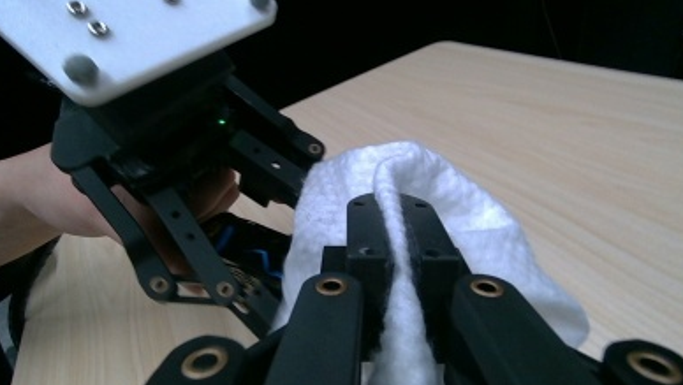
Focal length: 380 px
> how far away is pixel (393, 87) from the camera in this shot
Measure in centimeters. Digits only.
50.9
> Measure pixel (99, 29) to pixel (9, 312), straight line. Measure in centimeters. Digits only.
34.7
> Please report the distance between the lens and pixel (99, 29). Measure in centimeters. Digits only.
9.6
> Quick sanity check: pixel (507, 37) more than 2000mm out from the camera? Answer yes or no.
no
